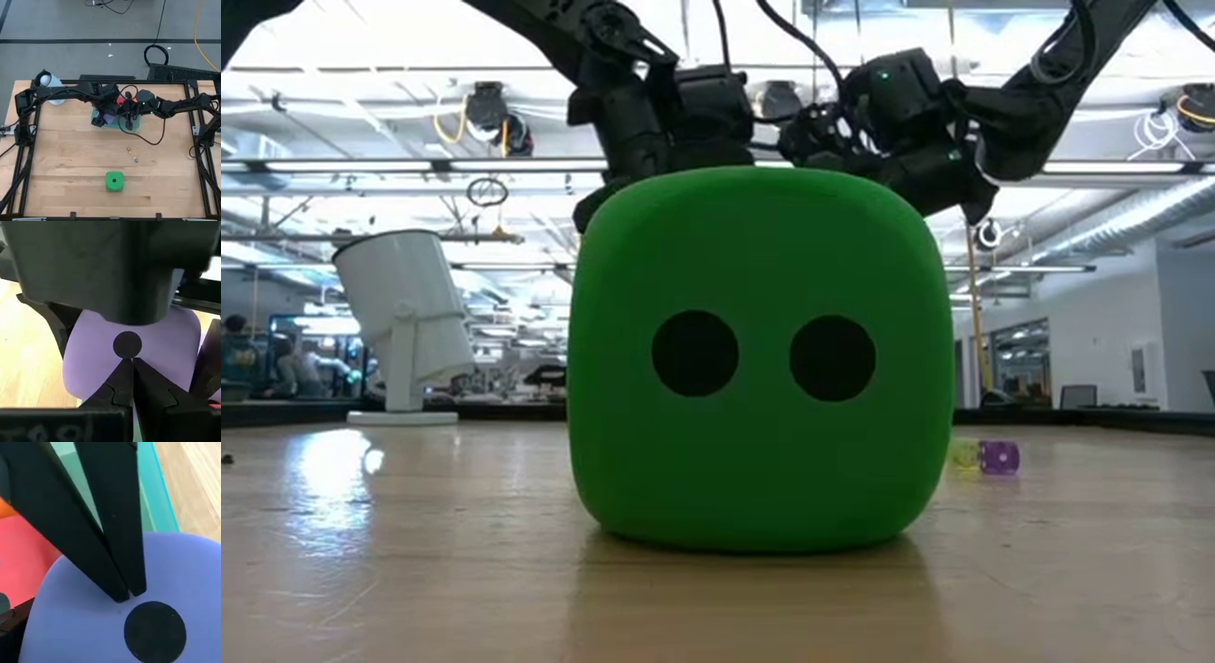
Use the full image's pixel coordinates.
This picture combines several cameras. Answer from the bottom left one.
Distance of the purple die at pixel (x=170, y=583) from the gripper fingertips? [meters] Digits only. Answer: 0.044
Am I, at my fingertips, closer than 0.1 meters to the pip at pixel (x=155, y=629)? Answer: Yes.
